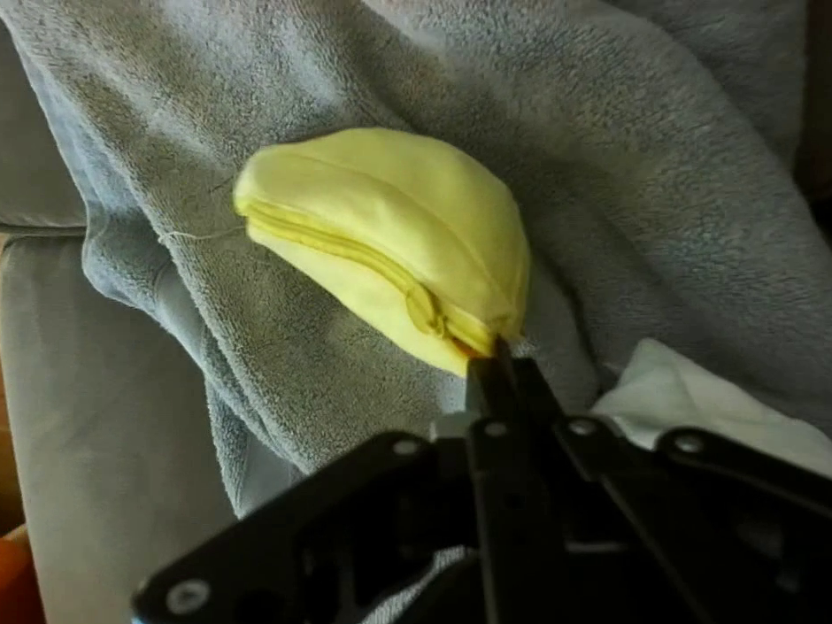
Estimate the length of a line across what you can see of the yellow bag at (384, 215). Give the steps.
Actual size ≈ 9.1 cm
Edges: (286, 143), (525, 318)
Size in the image = sqrt((525 - 286)^2 + (318 - 143)^2) = 296 px
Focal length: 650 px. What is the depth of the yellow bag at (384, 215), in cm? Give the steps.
Distance = focal length * actual size / size in the image = 650 * 9.1 / 296 = 20.0 cm
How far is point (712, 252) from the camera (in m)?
0.24
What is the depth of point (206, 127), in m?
0.34
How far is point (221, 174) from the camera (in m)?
0.34
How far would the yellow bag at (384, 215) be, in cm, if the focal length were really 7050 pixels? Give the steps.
Distance = focal length * actual size / size in the image = 7050 * 9.1 / 296 = 216.7 cm
